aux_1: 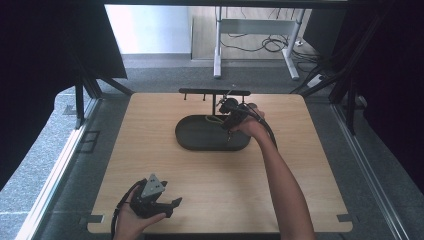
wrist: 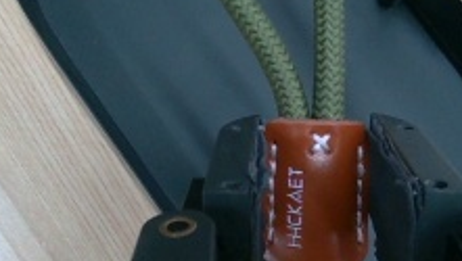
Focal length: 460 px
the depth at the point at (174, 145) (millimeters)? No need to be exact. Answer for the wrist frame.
209

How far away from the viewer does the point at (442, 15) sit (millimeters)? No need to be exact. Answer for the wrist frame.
202

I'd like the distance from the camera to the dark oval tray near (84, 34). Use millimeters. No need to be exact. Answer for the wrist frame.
218

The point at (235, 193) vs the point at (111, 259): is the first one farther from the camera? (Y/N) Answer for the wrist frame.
N

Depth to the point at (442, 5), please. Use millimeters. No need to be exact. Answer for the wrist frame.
198

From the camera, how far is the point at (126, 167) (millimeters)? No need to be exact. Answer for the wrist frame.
209

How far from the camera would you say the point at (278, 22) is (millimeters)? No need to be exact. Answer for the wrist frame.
217

